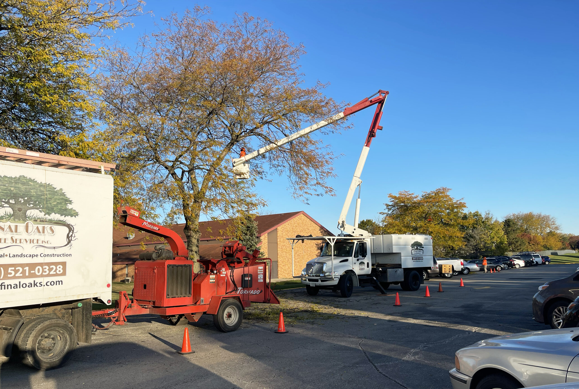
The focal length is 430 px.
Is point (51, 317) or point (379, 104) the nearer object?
point (51, 317)

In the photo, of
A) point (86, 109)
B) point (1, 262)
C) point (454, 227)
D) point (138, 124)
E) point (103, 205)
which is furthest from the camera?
point (454, 227)

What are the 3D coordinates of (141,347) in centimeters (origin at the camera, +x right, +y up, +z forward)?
(-332, -345, 973)

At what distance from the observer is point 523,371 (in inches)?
168

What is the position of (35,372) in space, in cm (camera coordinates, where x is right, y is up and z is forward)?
(-449, -315, 767)

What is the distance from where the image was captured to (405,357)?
8.46 metres

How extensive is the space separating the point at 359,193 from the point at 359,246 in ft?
9.75

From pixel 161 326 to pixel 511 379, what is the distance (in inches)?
410

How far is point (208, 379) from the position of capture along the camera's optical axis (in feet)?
23.5

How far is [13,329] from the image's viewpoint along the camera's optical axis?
7.45 meters

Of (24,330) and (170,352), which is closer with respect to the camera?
(24,330)

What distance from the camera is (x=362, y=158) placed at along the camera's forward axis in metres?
23.0

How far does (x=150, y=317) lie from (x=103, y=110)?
802 cm

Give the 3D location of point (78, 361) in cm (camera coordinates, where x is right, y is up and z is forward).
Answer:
(-411, -326, 845)

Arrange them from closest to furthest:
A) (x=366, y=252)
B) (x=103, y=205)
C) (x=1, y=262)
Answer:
(x=1, y=262)
(x=103, y=205)
(x=366, y=252)

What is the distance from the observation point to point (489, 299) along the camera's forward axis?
18422 mm

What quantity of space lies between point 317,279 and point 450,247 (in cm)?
3774

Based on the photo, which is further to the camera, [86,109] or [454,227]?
[454,227]

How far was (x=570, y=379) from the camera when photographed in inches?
153

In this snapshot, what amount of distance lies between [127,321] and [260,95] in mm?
10460

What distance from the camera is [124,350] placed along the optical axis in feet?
31.0

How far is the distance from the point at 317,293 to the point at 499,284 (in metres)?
12.4

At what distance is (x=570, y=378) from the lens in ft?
12.8
